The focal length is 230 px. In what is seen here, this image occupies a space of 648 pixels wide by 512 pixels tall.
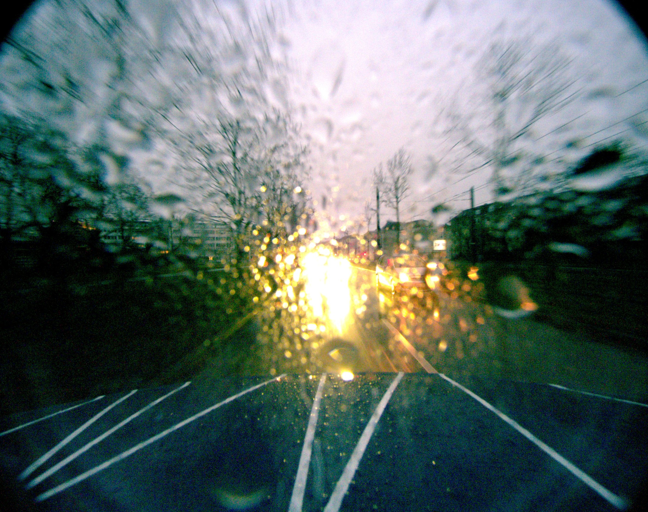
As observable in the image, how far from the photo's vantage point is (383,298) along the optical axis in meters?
8.84

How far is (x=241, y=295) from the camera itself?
9.10 metres

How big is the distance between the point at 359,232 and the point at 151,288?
31393 millimetres

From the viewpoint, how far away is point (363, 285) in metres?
12.4

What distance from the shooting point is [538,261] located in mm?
30177

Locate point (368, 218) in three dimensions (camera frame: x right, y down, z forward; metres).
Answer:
(5.32, -4.94, 28.11)

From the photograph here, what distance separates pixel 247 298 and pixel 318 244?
10.1 metres

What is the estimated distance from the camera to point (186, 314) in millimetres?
6182

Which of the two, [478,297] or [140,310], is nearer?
[140,310]

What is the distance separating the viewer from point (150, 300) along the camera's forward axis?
25.5 feet

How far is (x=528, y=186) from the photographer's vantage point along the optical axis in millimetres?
17553

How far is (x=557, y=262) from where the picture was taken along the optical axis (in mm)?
27112

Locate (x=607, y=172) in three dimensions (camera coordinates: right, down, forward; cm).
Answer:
(3014, -918, 2428)

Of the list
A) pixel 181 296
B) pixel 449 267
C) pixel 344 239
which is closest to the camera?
pixel 181 296

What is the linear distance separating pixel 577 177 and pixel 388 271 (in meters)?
28.8

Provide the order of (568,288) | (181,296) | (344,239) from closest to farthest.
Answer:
1. (181,296)
2. (568,288)
3. (344,239)

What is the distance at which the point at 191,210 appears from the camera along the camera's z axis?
1392 centimetres

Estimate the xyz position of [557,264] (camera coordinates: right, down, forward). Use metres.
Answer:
(26.08, 0.67, 25.56)

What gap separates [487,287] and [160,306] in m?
12.9

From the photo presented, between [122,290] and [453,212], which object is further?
[453,212]

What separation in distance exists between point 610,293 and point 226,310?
1303 centimetres

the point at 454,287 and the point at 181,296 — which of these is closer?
the point at 181,296

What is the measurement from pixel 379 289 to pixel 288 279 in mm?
6996
